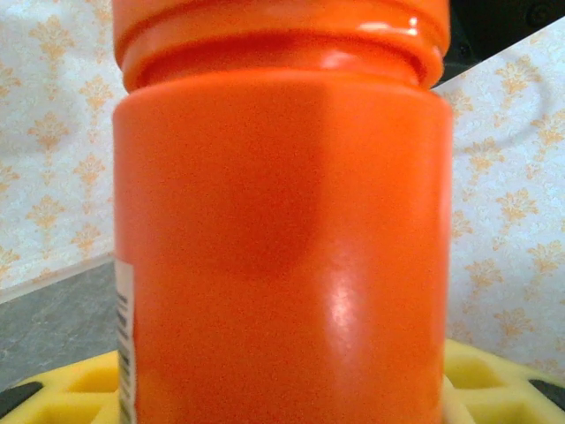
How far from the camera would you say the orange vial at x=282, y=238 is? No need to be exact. 4 centimeters
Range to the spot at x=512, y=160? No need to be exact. 53 centimeters
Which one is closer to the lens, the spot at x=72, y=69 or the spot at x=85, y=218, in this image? the spot at x=72, y=69
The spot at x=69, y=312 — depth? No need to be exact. 48 centimeters
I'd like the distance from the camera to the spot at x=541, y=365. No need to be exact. 56 centimeters
